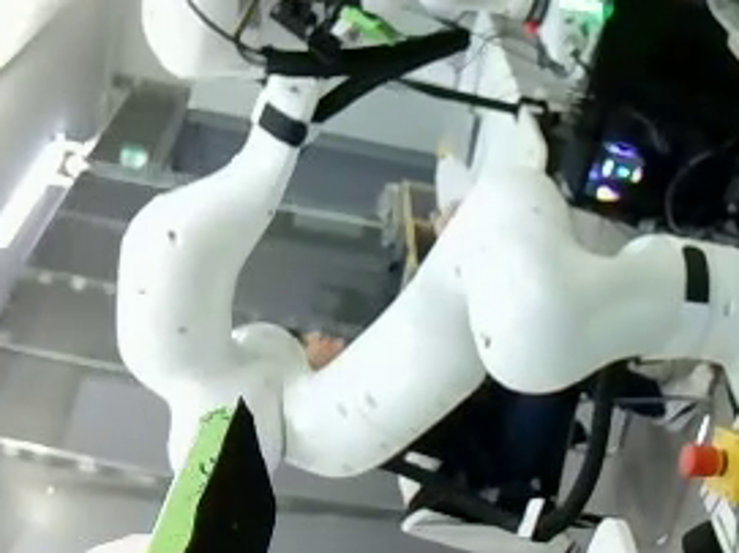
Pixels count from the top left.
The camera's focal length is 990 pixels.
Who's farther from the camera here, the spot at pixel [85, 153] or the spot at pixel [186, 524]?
spot at pixel [85, 153]
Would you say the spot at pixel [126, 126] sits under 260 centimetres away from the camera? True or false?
False.
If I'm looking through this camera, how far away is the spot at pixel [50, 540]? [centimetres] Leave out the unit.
356
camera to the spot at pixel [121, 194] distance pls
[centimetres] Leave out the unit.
518
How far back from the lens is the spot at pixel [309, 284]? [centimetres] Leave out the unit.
500
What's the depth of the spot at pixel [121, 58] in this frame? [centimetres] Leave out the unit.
554
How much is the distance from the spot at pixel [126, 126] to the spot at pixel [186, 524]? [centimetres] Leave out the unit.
562
